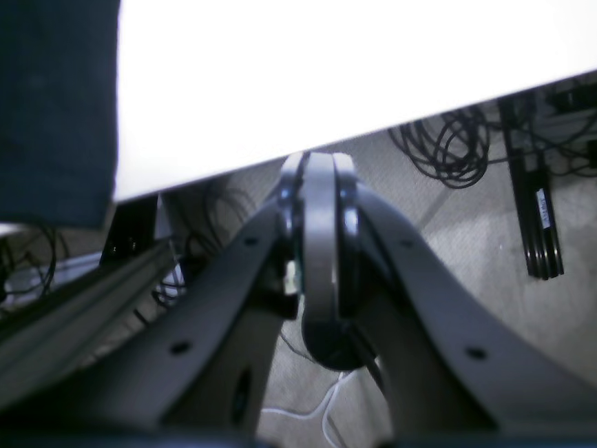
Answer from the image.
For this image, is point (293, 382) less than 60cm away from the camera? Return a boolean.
false
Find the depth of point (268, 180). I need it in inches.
34.4in
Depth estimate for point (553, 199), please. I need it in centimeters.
97.1cm
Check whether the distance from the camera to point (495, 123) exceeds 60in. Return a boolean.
false
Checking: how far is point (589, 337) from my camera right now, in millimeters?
1040mm
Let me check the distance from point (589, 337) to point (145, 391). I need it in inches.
53.1in
